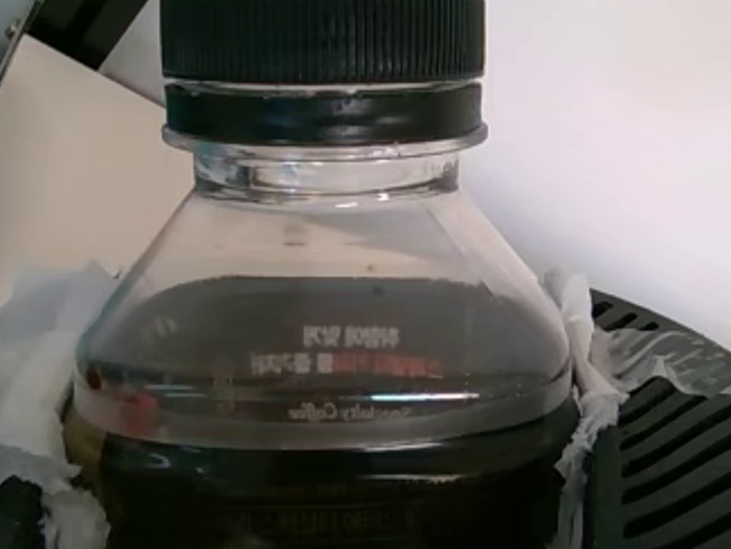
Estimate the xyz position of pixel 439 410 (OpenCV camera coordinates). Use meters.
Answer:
(0.007, 0.014, 0.088)

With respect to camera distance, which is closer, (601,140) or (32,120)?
(32,120)

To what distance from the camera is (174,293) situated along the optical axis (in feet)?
0.318

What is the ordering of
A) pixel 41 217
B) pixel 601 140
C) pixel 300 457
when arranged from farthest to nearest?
1. pixel 601 140
2. pixel 41 217
3. pixel 300 457

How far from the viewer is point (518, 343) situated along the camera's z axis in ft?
0.314

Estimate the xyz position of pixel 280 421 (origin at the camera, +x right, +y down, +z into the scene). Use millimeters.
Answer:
(-8, 14, 86)

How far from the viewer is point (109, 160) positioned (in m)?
0.464

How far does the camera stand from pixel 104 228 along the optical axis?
0.449m

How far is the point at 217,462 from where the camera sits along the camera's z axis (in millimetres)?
86

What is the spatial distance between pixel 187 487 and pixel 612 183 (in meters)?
0.529

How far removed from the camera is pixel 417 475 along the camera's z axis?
3.36 inches

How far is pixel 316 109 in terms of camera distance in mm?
93

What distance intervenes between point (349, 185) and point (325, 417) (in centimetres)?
2.6

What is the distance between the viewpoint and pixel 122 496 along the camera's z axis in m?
0.089

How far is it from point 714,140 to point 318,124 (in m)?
0.496

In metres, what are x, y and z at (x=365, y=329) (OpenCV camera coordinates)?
(0.000, 0.006, 0.091)

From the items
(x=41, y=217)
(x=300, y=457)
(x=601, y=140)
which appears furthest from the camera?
(x=601, y=140)

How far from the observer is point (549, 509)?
3.74 inches

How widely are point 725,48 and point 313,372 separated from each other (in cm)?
45.8

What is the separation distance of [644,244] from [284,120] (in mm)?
570

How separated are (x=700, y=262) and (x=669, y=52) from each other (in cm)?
20.0

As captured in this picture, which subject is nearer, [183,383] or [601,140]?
[183,383]

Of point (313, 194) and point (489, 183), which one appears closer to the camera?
point (313, 194)
